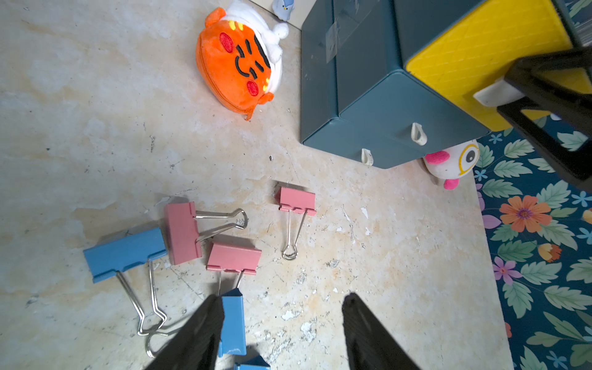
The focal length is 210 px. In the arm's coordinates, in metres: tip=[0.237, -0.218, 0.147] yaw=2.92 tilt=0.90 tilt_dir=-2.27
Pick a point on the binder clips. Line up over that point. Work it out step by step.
Binder clips: at (233, 258)
Where the gripper would land: (218, 277)
Offset right in the picture ≈ 0.009 m
Offset up in the picture ≈ 0.017 m
Picture right, in the arm's axes = (cos(yaw), sin(yaw)) = (cos(2.92), sin(2.92)) = (-0.976, 0.220)
Picture up, in the arm's axes = (-sin(yaw), cos(yaw)) = (-0.220, -0.976)
Move = offset right × picture right + offset up × picture up = 0.009 × (-0.976, 0.220) + 0.017 × (-0.220, -0.976) = (-0.013, -0.015) m
Target = tip + move = (0.237, -0.218) + (-0.013, -0.015) = (0.224, -0.233) m
Length of the move = √((-0.013)² + (-0.015)²) = 0.01985 m
Lined up to begin with (within 0.02 m)? 0.01985 < 0.02, so yes
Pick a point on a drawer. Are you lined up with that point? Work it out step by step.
Drawer: at (369, 96)
Where the gripper would land: (218, 277)
Offset right in the picture ≈ 0.100 m
Offset up in the picture ≈ 0.158 m
Picture right, in the arm's axes = (cos(yaw), sin(yaw)) = (cos(2.92), sin(2.92)) = (-0.976, 0.220)
Picture up, in the arm's axes = (-sin(yaw), cos(yaw)) = (-0.220, -0.976)
Move = offset right × picture right + offset up × picture up = 0.100 × (-0.976, 0.220) + 0.158 × (-0.220, -0.976) = (-0.132, -0.132) m
Target = tip + move = (0.237, -0.218) + (-0.132, -0.132) = (0.105, -0.350) m
Length of the move = √((-0.132)² + (-0.132)²) = 0.187 m
Lined up (within 0.02 m)? 0.187 ≥ 0.02, so no
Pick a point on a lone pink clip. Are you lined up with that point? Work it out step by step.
Lone pink clip: at (296, 199)
Where the gripper would land: (218, 277)
Offset right in the picture ≈ 0.080 m
Offset up in the picture ≈ 0.081 m
Picture right, in the arm's axes = (cos(yaw), sin(yaw)) = (cos(2.92), sin(2.92)) = (-0.976, 0.220)
Picture up, in the arm's axes = (-sin(yaw), cos(yaw)) = (-0.220, -0.976)
Move = offset right × picture right + offset up × picture up = 0.080 × (-0.976, 0.220) + 0.081 × (-0.220, -0.976) = (-0.096, -0.061) m
Target = tip + move = (0.237, -0.218) + (-0.096, -0.061) = (0.141, -0.279) m
Length of the move = √((-0.096)² + (-0.061)²) = 0.114 m
Lined up (within 0.02 m)? 0.114 ≥ 0.02, so no
